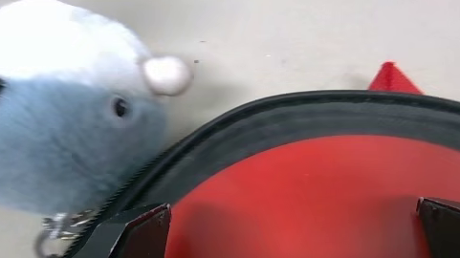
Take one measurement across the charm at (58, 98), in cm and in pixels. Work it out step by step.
Actual size ≈ 6.5 cm
Edge pixels: (30, 211), (82, 9)
Size in pixels = sqrt((82 - 30)^2 + (211 - 9)^2) = 209 px
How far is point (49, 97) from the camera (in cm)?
10.3
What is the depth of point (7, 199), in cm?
11.2
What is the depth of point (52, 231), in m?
0.130
